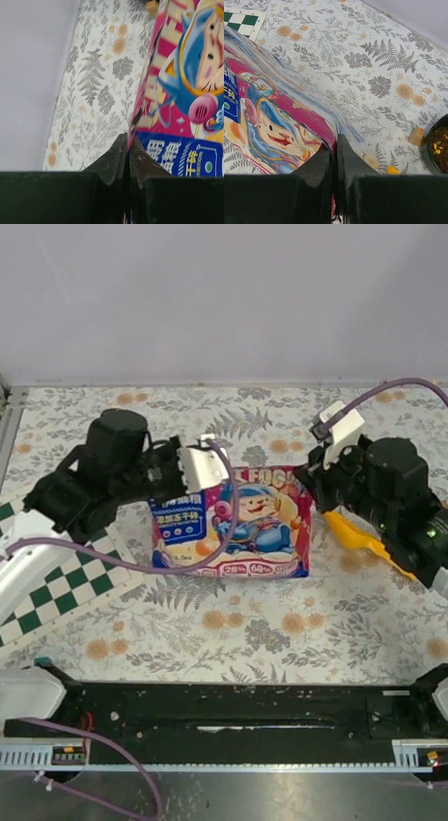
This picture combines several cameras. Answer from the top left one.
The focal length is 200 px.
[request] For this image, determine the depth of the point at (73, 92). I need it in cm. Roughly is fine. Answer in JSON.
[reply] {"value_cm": 59}
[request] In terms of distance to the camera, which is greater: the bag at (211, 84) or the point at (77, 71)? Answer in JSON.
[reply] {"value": "point at (77, 71)"}
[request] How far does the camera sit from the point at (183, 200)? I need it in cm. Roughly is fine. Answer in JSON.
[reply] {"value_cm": 3}
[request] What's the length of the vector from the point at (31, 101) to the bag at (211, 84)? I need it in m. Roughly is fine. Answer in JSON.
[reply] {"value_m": 0.53}
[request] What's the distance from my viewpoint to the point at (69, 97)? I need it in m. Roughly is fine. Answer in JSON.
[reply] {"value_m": 0.60}
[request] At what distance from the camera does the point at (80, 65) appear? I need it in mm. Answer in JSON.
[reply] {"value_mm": 586}
